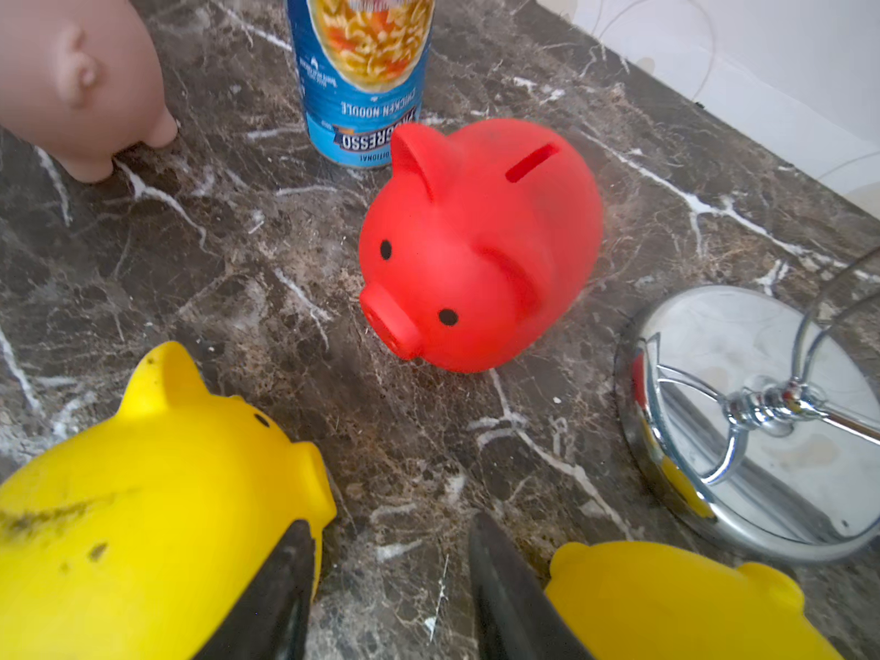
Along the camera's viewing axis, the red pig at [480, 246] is 13 centimeters out.
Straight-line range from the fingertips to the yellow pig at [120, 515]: 8 centimeters.
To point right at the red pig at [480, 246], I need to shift 3 centimeters right and 5 centimeters up.
